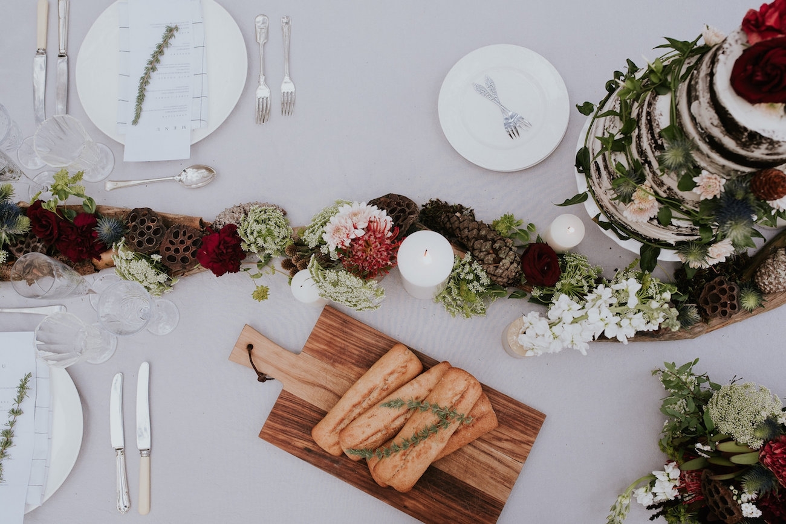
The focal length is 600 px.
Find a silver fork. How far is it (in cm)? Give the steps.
Pixel: (262, 84)
Opposite edges: (261, 15), (263, 123)
Size in pixels = sqrt((263 - 261)^2 + (123 - 15)^2) = 108 px
Actual size ≈ 17.5 cm
Depth = focal length * actual size / size in pixels = 600 * 17.5 / 108 = 97.2 cm
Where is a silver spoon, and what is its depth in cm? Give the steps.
Pixel: (183, 178)
Opposite edges: (104, 186), (214, 174)
Size in pixels = sqrt((214 - 104)^2 + (186 - 174)^2) = 111 px
Actual size ≈ 17.9 cm
Depth = focal length * actual size / size in pixels = 600 * 17.9 / 111 = 96.8 cm
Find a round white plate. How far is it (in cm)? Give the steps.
Pixel: (63, 430)
Opposite edges: (47, 499), (68, 372)
Size in pixels = sqrt((68 - 47)^2 + (499 - 372)^2) = 129 px
Actual size ≈ 20.4 cm
Depth = focal length * actual size / size in pixels = 600 * 20.4 / 129 = 94.9 cm
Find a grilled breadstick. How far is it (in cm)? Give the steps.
Pixel: (432, 445)
Opposite edges: (388, 484), (470, 376)
Size in pixels = sqrt((470 - 388)^2 + (484 - 376)^2) = 136 px
Actual size ≈ 19.9 cm
Depth = focal length * actual size / size in pixels = 600 * 19.9 / 136 = 87.8 cm
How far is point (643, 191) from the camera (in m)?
0.694
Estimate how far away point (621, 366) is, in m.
0.947
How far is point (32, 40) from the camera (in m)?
1.014
